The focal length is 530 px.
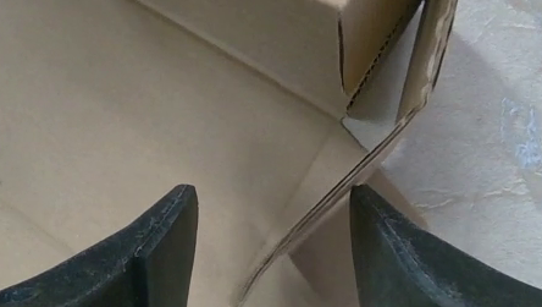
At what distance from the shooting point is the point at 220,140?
7.49 inches

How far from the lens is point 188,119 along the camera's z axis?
193 millimetres

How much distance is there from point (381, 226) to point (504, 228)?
0.086 meters

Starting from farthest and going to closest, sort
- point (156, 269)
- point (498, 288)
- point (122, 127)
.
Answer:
1. point (122, 127)
2. point (156, 269)
3. point (498, 288)

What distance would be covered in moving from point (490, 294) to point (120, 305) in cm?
5.3

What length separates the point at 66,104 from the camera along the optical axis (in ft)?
0.655

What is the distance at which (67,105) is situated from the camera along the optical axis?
20.0 centimetres

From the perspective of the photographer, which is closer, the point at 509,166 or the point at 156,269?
the point at 156,269

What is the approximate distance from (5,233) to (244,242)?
3.58 inches

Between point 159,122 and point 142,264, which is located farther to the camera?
point 159,122

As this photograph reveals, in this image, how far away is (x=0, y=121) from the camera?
203 millimetres

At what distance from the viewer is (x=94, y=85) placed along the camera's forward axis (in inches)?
7.83

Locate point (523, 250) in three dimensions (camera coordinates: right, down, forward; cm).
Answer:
(8.3, 3.2, 17.4)

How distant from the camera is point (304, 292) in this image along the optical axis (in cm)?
18.2

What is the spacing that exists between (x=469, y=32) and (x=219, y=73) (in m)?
0.089

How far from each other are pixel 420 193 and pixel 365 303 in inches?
2.66

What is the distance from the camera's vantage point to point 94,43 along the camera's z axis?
0.200 m

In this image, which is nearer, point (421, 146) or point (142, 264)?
point (142, 264)

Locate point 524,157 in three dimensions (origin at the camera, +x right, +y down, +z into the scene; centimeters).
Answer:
(8.5, 0.1, 17.6)

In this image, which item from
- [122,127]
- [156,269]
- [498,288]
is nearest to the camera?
[498,288]

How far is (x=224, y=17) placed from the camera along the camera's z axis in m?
0.192

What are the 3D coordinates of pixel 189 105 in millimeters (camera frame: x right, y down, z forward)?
(-29, -17, 193)

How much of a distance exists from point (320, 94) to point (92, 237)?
0.320 ft
